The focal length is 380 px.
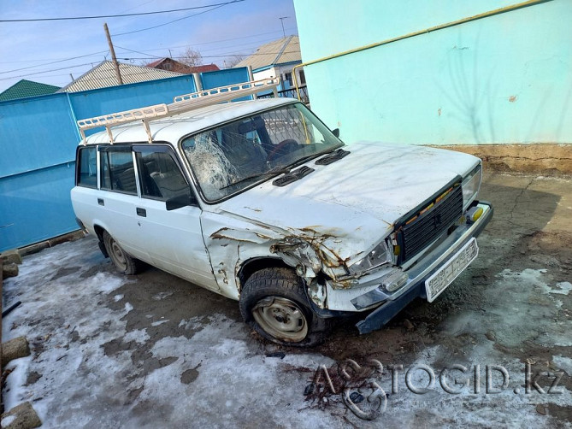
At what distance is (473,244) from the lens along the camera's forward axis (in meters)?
2.90

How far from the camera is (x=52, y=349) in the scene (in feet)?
12.3

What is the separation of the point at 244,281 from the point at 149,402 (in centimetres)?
111

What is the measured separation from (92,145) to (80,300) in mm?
1899

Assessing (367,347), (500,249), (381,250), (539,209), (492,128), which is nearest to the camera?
(381,250)

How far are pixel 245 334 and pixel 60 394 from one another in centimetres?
154

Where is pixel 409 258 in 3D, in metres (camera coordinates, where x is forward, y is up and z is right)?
(2.54, -0.29, 0.82)

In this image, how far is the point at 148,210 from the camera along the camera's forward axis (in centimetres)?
361

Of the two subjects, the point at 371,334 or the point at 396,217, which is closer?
the point at 396,217

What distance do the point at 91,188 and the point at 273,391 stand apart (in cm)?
349

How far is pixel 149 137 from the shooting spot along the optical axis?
352 centimetres

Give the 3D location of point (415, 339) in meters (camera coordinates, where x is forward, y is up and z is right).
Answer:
(2.83, -0.93, 0.96)

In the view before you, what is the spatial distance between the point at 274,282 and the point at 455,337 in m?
1.36

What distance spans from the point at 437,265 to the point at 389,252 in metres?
0.45

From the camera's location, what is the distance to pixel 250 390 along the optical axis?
8.82 ft

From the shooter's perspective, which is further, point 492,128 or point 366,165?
point 492,128

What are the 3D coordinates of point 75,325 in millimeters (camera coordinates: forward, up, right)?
(4136, -1194, -2270)

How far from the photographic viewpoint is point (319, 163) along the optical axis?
136 inches

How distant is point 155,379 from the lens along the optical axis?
303cm

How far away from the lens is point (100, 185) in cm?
451

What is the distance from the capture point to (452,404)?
2.25m

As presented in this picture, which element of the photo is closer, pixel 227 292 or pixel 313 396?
pixel 313 396

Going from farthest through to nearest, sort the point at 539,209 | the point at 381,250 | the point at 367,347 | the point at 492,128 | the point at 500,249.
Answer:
the point at 492,128
the point at 539,209
the point at 500,249
the point at 367,347
the point at 381,250
